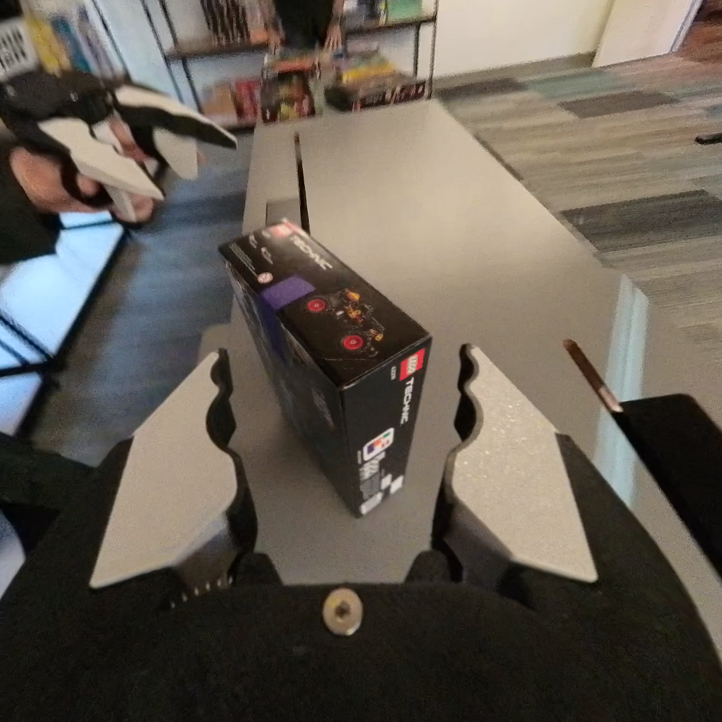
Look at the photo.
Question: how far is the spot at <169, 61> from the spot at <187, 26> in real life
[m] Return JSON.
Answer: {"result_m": 0.39}

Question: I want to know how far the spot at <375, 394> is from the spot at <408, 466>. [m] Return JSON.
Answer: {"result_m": 0.24}

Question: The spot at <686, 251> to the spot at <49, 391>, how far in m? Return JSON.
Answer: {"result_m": 3.21}

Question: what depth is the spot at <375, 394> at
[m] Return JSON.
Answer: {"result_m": 0.22}

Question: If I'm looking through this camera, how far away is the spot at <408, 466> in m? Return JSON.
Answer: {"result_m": 0.43}

